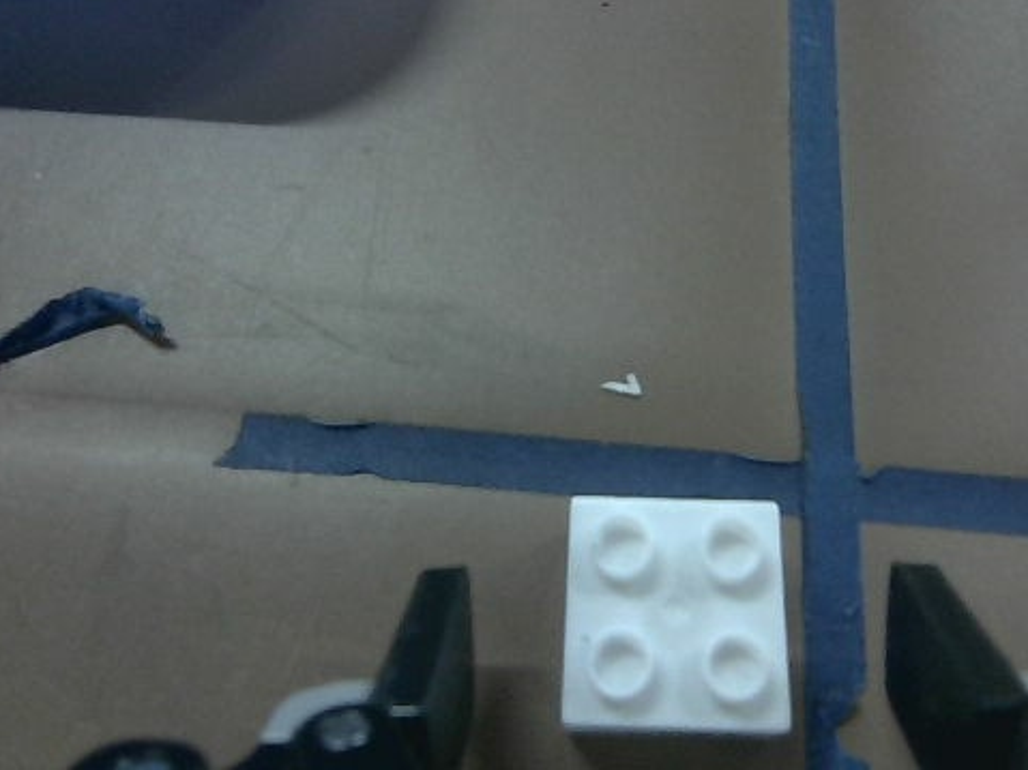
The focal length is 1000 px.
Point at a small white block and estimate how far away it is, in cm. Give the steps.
Position in the image: (677, 646)
Edges: (676, 731), (680, 501)
Apparent span = sqrt((680 - 676)^2 + (731 - 501)^2) = 230 px
Real span ≈ 3.1 cm
Distance = focal length * real span / apparent span = 1000 * 3.1 / 230 = 13.5 cm
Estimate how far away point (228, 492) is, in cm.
17.1
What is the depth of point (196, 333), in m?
0.185
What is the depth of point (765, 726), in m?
0.136
